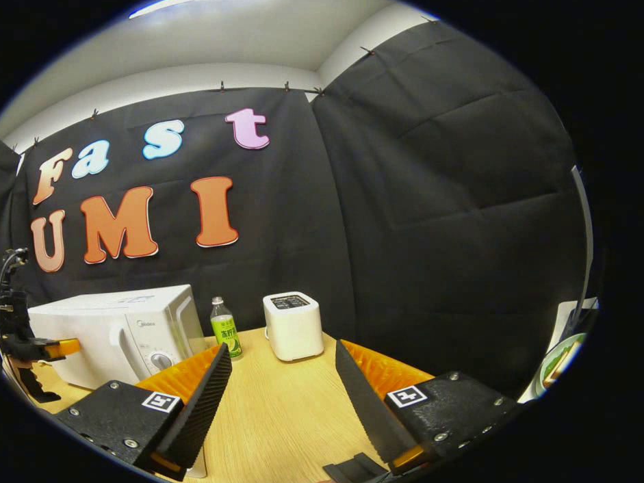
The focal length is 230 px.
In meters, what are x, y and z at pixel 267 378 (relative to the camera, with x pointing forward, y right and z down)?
(0.387, -0.103, 0.346)

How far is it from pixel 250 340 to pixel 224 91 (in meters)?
1.341

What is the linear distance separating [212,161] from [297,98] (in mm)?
697

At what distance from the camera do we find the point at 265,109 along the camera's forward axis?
0.911m

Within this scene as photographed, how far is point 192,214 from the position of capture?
2.315ft

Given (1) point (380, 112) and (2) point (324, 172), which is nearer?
(1) point (380, 112)

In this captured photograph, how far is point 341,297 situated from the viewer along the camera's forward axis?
928 millimetres

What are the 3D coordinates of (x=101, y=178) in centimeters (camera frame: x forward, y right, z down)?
(52.2, -88.8, -32.0)

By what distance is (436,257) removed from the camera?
2.149ft

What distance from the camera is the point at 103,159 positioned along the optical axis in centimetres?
52.2

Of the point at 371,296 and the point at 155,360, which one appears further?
the point at 371,296

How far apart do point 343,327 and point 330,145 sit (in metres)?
0.998

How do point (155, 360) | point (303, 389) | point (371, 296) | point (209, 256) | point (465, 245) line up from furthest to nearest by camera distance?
point (371, 296) > point (209, 256) > point (465, 245) > point (303, 389) > point (155, 360)

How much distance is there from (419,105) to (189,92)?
1095 mm

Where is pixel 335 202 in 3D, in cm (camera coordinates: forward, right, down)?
(98.3, 6.6, -20.2)

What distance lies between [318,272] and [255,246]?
28.6 centimetres

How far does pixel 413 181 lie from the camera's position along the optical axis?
2.317ft

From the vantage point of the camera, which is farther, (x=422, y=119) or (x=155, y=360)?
(x=422, y=119)

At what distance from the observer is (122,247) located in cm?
56.4

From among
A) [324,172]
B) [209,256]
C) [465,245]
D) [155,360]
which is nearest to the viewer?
[155,360]

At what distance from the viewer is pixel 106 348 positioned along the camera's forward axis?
0.199 metres

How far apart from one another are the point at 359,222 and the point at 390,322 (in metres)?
0.483

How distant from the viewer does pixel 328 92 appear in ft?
3.272
